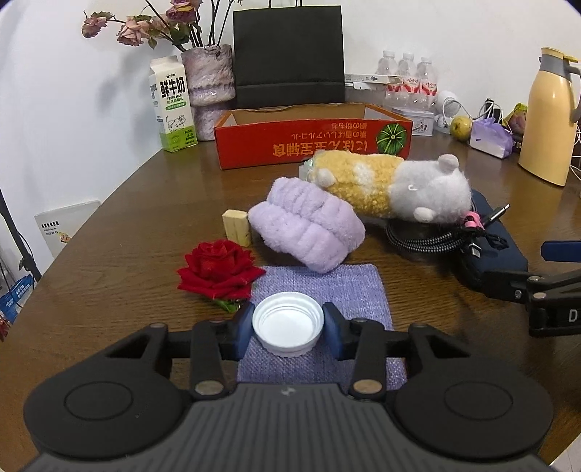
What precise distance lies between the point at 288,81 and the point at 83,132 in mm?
685

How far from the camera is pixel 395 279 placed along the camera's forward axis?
0.200 m

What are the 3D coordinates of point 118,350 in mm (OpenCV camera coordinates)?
(-58, 37, 73)

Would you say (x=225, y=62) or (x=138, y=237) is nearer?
(x=138, y=237)

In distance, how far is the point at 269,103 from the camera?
0.581 metres

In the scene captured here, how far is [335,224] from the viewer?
18.2cm

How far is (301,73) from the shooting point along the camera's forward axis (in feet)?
1.781

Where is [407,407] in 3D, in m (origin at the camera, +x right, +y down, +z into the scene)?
(0.027, 0.037, 0.049)

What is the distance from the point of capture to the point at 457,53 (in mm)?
571

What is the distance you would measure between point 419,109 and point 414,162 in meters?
0.597

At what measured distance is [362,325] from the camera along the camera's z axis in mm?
101

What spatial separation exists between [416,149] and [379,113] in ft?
0.363

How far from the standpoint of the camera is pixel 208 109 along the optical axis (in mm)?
576

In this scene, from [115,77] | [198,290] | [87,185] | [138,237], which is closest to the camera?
[198,290]

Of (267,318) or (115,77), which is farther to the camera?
(115,77)

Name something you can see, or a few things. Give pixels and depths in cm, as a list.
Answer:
- lilac plush roll (309, 232): 18.4 cm
- purple woven pouch (327, 287): 19.3 cm
- white bottle cap (288, 327): 14.1 cm

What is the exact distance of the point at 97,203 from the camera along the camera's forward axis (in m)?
0.798

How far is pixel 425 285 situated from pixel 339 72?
0.551m
